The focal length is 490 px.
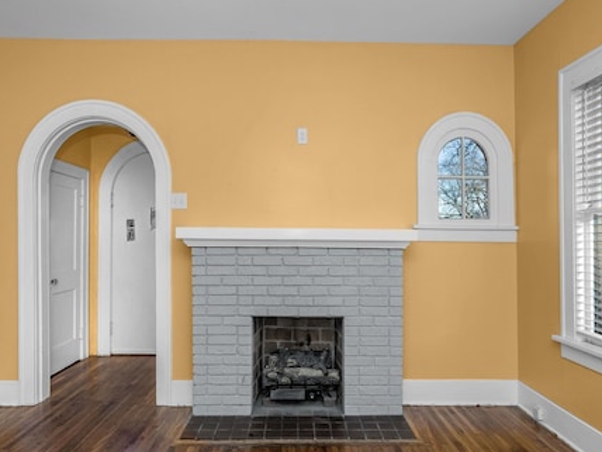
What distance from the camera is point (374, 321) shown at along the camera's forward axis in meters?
3.39

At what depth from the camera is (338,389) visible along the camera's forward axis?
3.61 metres

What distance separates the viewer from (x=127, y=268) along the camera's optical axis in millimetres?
5194

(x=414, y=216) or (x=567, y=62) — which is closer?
(x=567, y=62)

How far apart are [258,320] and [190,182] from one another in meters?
1.13

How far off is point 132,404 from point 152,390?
0.32 metres

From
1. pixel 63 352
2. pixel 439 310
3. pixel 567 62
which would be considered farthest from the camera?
pixel 63 352

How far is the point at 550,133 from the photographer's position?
3088 millimetres

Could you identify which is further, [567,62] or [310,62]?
[310,62]

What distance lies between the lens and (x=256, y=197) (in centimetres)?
368

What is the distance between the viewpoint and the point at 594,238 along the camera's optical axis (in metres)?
2.71

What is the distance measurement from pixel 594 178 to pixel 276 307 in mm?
2149

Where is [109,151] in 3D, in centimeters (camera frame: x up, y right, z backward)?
(74, -191, -520)

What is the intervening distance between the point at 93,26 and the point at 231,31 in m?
0.92

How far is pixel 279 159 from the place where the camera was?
3.68m

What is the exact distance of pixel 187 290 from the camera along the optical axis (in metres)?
3.69

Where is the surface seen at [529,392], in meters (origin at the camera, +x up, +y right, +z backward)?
(-1.17, 1.61, -3.28)

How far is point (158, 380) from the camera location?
364 cm

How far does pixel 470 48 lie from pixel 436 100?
1.53 ft

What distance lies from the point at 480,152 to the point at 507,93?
480 mm

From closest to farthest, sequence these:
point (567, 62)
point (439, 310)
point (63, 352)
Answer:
1. point (567, 62)
2. point (439, 310)
3. point (63, 352)

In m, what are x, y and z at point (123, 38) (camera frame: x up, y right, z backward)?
(1.34, -1.27, -3.76)

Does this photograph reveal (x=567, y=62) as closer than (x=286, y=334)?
Yes
